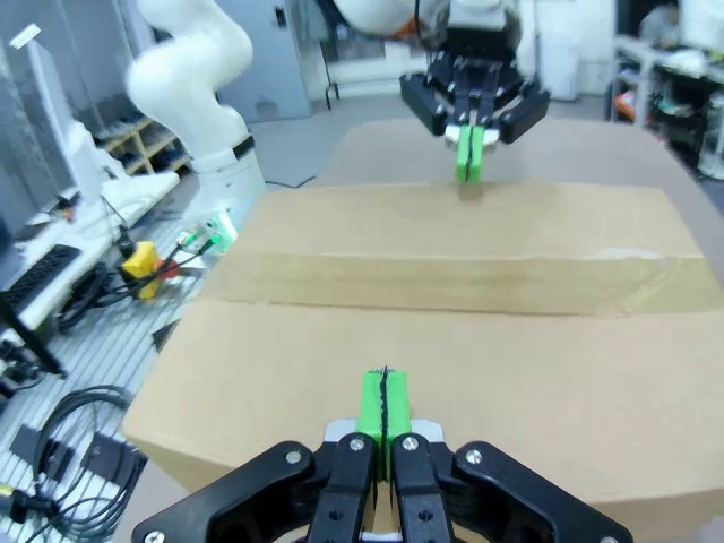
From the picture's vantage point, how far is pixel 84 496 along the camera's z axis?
1.289 feet

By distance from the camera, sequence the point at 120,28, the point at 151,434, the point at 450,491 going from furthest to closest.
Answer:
the point at 120,28
the point at 151,434
the point at 450,491

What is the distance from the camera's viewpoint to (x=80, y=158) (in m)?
0.627

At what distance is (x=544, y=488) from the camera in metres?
0.081

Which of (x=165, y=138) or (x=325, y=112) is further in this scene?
(x=325, y=112)

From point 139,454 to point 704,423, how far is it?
0.534 meters

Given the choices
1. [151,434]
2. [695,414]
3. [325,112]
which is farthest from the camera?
[325,112]

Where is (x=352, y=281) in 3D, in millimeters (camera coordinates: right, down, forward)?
(-6, 0, 242)

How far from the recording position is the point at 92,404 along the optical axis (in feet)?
1.639

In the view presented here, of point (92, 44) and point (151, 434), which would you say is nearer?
point (151, 434)

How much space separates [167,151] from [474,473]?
3599 millimetres

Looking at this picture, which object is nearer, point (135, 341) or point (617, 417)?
point (617, 417)

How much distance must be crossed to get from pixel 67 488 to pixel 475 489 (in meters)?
0.582

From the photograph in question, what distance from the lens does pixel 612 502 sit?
12.3 centimetres

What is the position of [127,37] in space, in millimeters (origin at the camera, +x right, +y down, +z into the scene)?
(-1935, -1995, 2540)

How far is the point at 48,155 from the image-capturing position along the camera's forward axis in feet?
7.059

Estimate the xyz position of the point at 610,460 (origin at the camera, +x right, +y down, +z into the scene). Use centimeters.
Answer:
(10.2, 7.4, 13.5)

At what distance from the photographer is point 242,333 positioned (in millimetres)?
224

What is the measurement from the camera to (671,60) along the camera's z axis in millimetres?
1731

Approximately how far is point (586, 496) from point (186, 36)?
0.689 metres

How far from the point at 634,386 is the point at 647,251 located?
0.108 metres

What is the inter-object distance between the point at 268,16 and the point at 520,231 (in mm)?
3619

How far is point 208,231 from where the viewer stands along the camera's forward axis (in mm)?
696
